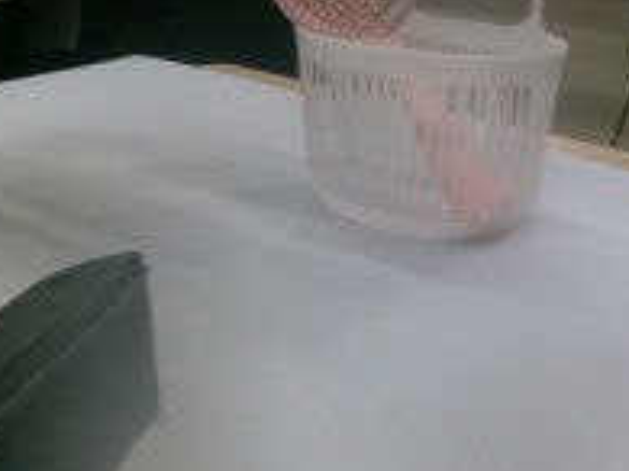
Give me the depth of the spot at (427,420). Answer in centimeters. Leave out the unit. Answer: 23
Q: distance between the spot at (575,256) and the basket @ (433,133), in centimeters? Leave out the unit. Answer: 9
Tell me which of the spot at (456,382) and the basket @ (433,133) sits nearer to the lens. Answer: spot at (456,382)
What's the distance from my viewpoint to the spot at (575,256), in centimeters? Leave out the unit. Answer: 33
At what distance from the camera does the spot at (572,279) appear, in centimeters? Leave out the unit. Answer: 31
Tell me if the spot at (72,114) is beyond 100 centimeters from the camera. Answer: no
